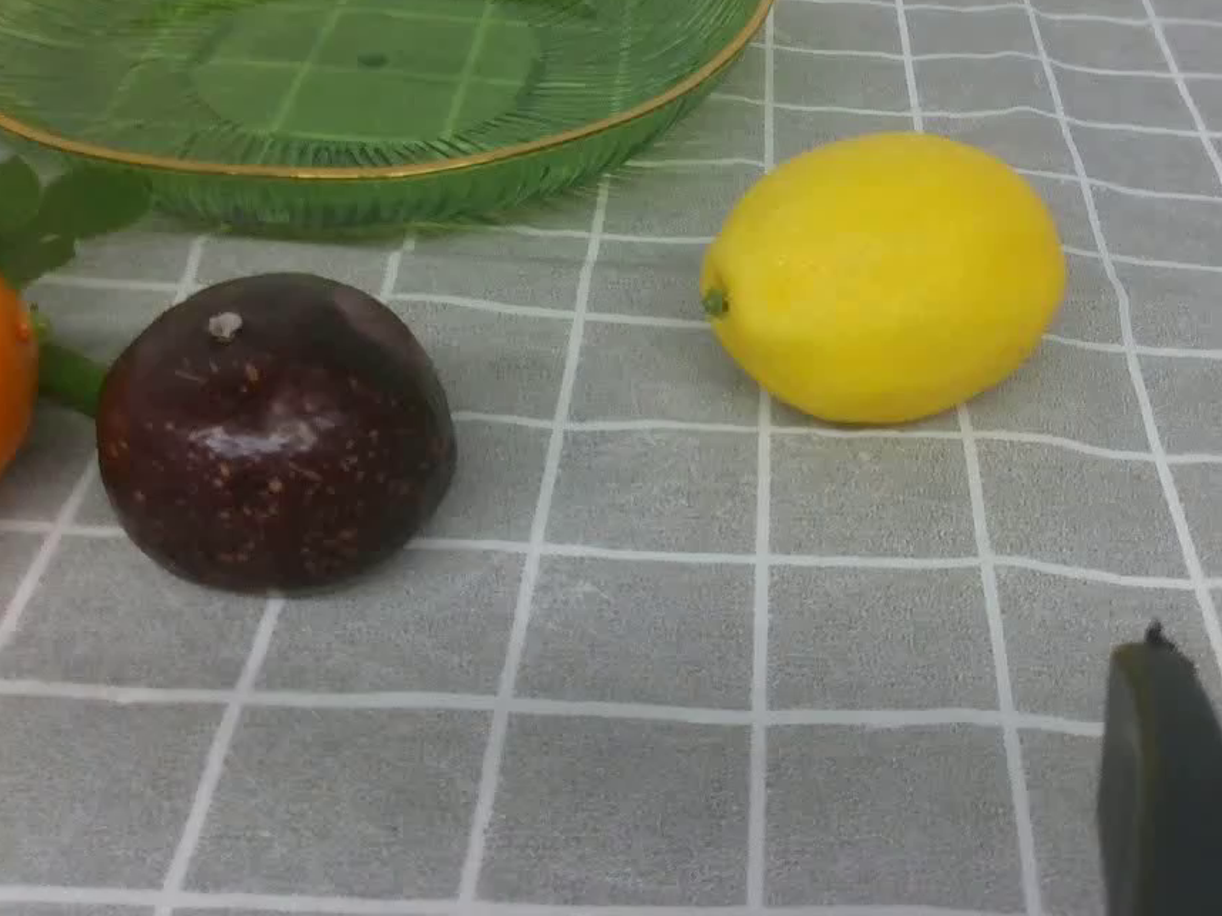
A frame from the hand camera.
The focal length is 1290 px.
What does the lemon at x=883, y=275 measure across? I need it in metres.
Around 0.079 m
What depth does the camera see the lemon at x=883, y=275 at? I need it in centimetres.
Around 27.3 cm
